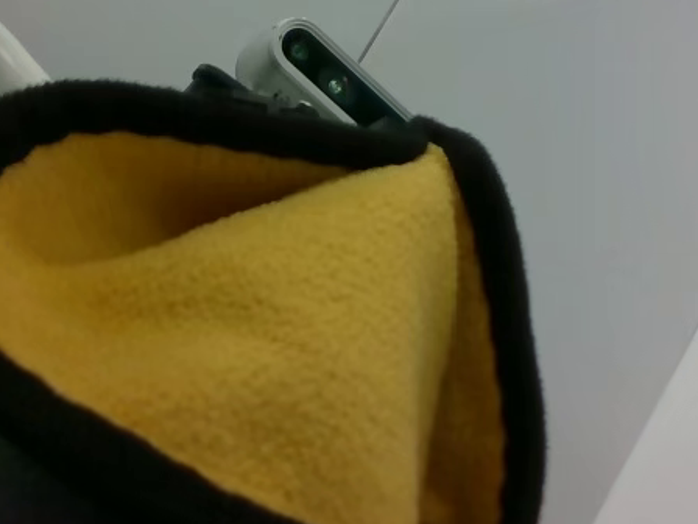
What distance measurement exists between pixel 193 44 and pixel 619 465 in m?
0.548

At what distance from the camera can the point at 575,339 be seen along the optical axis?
86.7cm

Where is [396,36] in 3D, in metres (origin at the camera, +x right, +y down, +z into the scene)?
(0.038, -0.181, 0.752)

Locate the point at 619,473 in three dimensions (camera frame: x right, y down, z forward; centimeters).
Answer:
(25.1, 19.6, 90.3)

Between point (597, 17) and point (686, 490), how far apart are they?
412mm

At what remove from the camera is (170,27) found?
68.6 centimetres

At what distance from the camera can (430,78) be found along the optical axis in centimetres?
77.0

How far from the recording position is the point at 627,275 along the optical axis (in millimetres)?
877

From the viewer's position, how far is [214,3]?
695 mm

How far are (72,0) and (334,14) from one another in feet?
0.651

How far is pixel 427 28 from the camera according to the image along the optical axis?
761mm

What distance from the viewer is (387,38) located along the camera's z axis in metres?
0.750

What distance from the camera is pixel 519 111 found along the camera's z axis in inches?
31.70

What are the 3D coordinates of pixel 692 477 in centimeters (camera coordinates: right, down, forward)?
(29.3, 18.4, 83.4)

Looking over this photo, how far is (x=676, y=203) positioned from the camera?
883 mm

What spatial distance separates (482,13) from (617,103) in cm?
15.7

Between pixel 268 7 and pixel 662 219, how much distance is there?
1.371 ft

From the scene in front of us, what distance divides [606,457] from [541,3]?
0.418 metres
